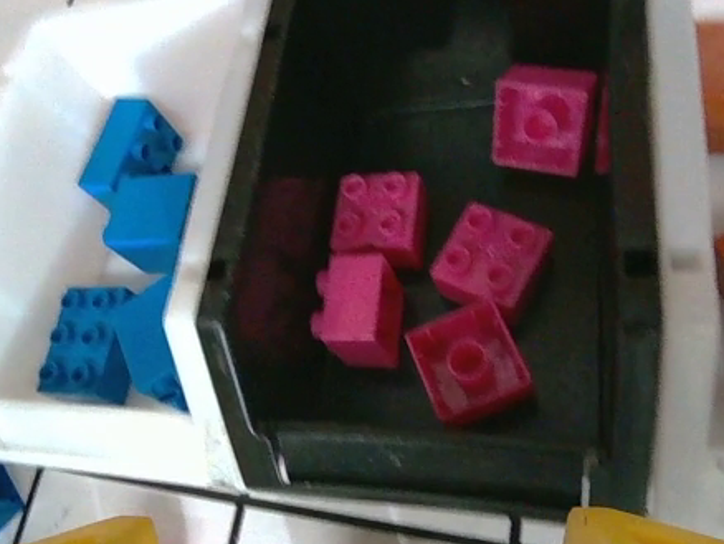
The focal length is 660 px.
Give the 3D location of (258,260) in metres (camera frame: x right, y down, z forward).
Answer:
(-0.032, -0.003, 0.202)

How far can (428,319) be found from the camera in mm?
242

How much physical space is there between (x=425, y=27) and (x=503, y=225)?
79 mm

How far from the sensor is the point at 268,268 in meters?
0.207

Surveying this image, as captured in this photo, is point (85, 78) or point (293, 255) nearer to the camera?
point (293, 255)

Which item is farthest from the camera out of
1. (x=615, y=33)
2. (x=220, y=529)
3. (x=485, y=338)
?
(x=220, y=529)

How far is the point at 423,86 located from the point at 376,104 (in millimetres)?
23

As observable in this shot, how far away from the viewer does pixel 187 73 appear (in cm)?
28.6

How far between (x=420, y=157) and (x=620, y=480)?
154 millimetres

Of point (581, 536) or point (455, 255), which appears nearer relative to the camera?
point (581, 536)

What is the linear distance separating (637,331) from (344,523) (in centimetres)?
12.7

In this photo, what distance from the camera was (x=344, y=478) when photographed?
0.645 feet

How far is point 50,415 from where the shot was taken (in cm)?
22.8

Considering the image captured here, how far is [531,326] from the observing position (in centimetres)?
23.0

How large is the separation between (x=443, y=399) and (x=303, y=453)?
0.161ft

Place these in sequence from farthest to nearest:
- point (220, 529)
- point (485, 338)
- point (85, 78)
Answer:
point (85, 78), point (220, 529), point (485, 338)

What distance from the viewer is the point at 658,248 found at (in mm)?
153

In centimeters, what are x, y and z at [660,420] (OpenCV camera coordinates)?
(7.1, 3.5, 15.5)

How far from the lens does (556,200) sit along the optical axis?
0.249 m

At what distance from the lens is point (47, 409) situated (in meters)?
0.228

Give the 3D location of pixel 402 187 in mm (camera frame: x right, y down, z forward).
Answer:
(15, -31, 246)

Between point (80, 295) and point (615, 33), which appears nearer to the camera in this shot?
point (615, 33)

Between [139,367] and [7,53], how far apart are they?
284 millimetres
